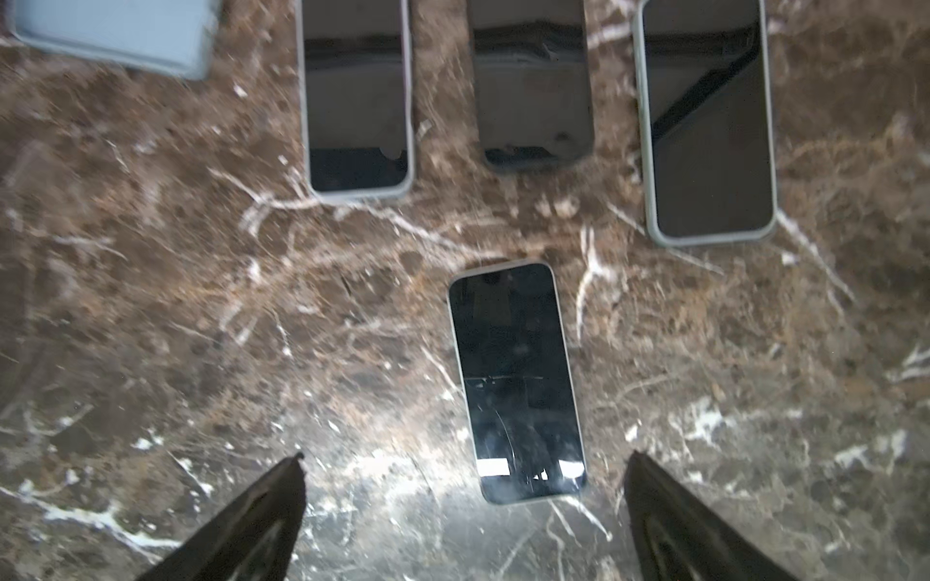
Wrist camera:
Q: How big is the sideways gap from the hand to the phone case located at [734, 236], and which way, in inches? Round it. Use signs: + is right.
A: 7
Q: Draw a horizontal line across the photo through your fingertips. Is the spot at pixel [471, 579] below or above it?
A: below
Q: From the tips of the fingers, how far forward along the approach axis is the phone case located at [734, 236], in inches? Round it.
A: 5
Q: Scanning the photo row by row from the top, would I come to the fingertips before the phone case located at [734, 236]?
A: no
